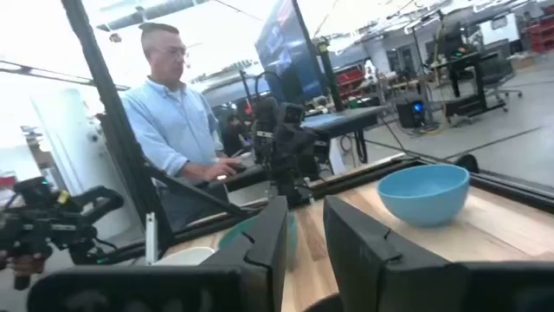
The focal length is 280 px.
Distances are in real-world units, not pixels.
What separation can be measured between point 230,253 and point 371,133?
5.46m

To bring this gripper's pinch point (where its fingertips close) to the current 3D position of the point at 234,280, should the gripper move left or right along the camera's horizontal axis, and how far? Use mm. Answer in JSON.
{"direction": "left", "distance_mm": 16}

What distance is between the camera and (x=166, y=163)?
43.88 inches

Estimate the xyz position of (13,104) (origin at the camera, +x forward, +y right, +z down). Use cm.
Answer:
(323.6, -306.2, -60.9)

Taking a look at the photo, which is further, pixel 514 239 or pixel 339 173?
pixel 339 173

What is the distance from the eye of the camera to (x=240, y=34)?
4506mm

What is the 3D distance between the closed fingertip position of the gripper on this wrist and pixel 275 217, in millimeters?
27

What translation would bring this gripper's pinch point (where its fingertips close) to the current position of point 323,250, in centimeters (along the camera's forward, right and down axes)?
(40.7, 7.3, 15.2)

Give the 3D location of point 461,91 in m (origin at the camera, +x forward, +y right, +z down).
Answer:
(4.512, 2.973, -1.059)

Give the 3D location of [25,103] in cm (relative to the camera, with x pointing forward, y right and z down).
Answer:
(333.2, -301.1, -63.8)

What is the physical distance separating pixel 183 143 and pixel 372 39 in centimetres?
443.4

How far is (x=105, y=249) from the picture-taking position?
0.81 m

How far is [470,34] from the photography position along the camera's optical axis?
4.33 meters

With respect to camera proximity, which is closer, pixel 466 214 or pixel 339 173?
pixel 466 214

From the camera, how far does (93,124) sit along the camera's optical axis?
3913 millimetres

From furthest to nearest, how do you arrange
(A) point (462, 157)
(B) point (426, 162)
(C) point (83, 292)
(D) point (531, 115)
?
(D) point (531, 115), (B) point (426, 162), (A) point (462, 157), (C) point (83, 292)

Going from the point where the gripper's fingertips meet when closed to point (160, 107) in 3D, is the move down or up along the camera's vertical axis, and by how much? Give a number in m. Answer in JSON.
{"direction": "up", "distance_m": 0.223}

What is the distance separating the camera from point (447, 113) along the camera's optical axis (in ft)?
14.52

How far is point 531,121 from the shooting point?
3.48 meters

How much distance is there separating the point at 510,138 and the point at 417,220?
3.69 meters

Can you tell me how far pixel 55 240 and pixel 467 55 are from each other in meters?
5.31

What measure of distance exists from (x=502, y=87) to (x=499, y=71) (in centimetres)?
56.6

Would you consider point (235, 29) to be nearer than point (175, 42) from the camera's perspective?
No

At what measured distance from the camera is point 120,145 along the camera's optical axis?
2.341ft

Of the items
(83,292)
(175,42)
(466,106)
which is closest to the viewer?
(83,292)

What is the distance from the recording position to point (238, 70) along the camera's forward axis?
462.3 cm

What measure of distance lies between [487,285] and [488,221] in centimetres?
51.6
